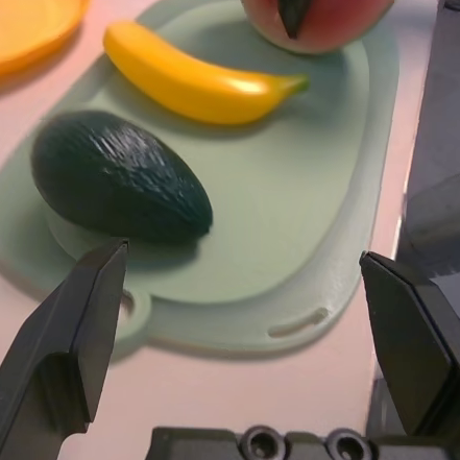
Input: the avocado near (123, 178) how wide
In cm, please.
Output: 5.2 cm
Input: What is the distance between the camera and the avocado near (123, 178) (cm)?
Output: 17.8 cm
